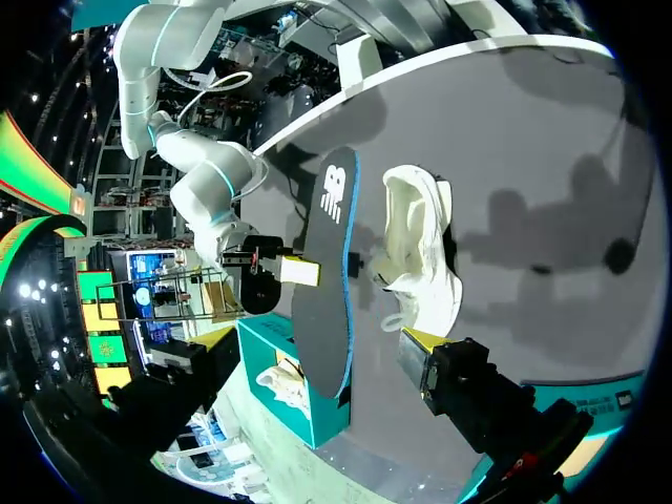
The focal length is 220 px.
| lens-to-spot at (x=300, y=339) distance | 23.7cm. |
| dist the spot at (x=330, y=279) to the spot at (x=461, y=290) | 25.0cm. |
| the spot at (x=273, y=112) depth (from camera) | 209.1cm. |
| the spot at (x=461, y=290) distance from viewpoint | 31.7cm. |
| distance camera to the spot at (x=330, y=279) | 20.6cm. |
| estimated depth of the spot at (x=427, y=218) | 27.4cm. |
